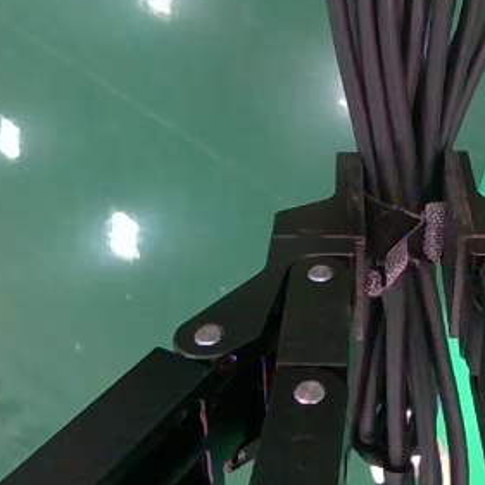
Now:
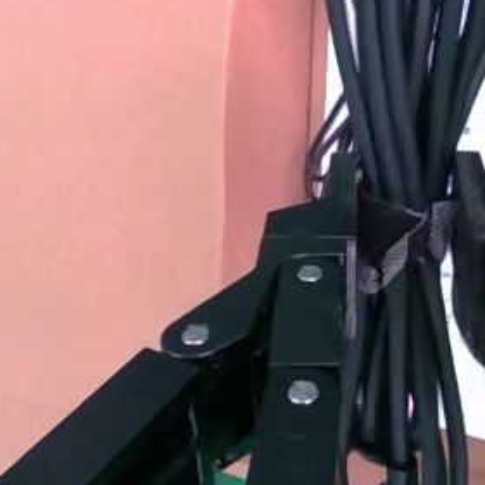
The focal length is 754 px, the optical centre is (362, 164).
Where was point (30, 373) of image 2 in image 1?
out of view
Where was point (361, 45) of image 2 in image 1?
moved
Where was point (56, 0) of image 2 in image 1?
out of view
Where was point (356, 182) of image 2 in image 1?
on the gripper
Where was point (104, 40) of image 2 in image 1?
out of view
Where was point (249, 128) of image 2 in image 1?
out of view
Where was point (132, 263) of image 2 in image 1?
out of view
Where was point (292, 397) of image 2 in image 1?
on the gripper
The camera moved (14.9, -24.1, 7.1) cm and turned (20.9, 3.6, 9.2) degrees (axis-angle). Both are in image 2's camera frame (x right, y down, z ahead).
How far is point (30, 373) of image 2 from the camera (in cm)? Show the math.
Match in image 1: out of view, so can't triangulate
Depth ≈ 39.5 cm
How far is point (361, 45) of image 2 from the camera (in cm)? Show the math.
Match in image 1: it moved, so can't triangulate
Depth ≈ 15.3 cm
